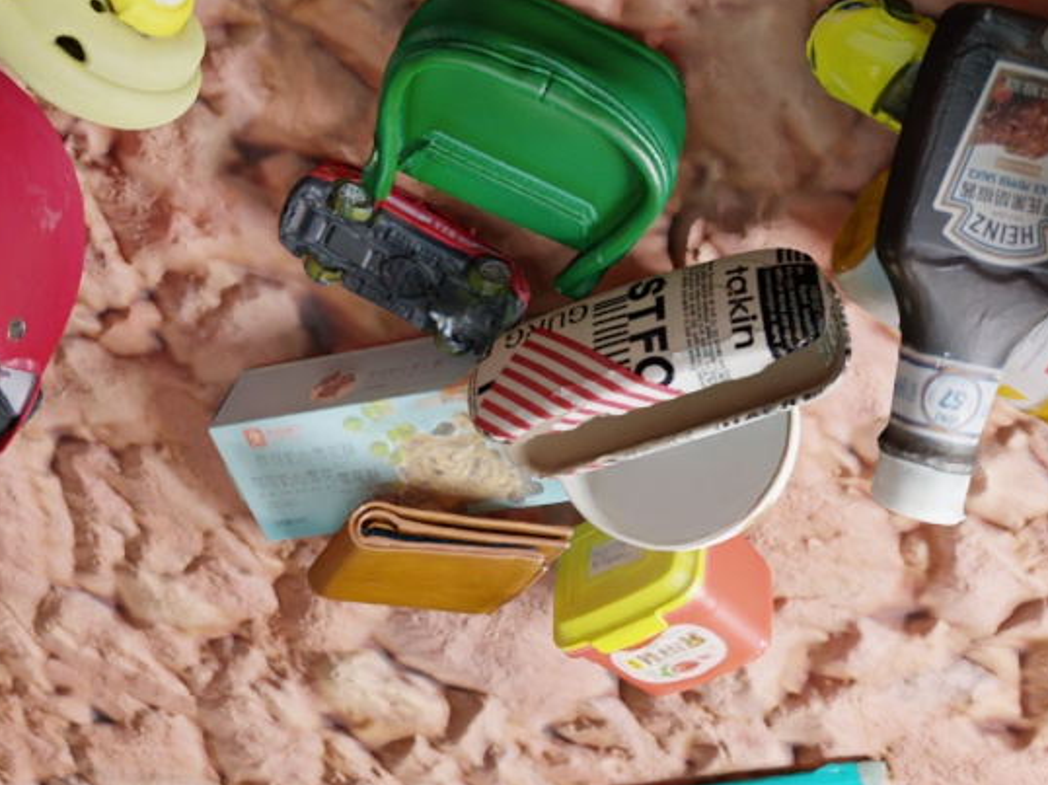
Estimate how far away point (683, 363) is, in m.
0.731
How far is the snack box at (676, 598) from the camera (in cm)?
86.4
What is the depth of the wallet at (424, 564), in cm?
86.5
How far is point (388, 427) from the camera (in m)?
0.842
